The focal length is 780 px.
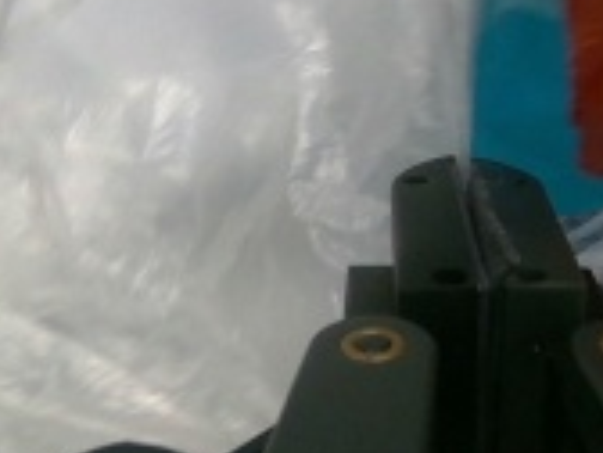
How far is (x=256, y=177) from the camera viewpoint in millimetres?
170

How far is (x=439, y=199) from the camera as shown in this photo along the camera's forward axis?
0.338 feet

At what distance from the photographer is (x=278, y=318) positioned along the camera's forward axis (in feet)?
0.519

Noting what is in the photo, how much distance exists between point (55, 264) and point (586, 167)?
4.05 inches

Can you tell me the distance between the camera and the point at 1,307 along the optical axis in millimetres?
146

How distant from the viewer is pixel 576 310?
79 millimetres

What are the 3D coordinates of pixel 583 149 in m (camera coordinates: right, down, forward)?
(0.051, -0.014, 0.136)

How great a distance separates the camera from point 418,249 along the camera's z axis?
0.090 m

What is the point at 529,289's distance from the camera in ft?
0.259

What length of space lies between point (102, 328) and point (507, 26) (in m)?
0.094

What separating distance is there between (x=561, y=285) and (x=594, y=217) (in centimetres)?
9.1

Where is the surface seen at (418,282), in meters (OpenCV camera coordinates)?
(0.013, 0.006, 0.084)

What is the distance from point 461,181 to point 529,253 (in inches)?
1.14

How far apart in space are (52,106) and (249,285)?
0.061m

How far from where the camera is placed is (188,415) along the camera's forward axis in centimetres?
15.0

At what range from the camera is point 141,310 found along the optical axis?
15.7 centimetres

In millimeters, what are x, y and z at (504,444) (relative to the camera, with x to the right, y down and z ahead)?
(22, 24, 82)
